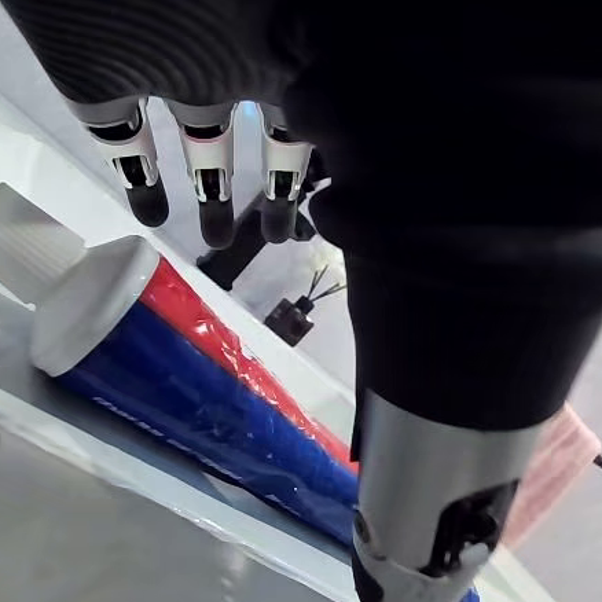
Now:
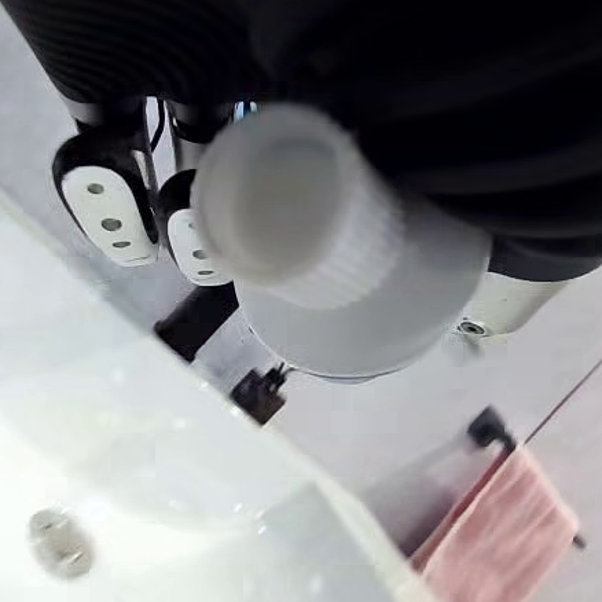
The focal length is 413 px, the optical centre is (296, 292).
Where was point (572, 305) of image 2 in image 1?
hidden
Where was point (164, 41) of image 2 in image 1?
on the gripper
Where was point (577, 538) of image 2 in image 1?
[600, 458]
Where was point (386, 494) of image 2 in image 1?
hidden
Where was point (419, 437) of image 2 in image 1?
hidden
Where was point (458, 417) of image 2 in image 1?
hidden
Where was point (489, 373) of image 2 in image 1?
hidden
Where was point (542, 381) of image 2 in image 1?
hidden
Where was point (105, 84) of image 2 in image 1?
on the gripper
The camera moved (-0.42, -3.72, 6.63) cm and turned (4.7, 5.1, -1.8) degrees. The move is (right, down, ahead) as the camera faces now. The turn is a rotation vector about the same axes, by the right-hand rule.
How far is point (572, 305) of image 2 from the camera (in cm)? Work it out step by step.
Match in image 1: hidden, so can't triangulate
Depth ≈ 61.2 cm
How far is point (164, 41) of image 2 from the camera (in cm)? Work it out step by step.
Match in image 1: it moves with the camera, so can't triangulate
Depth ≈ 6.7 cm
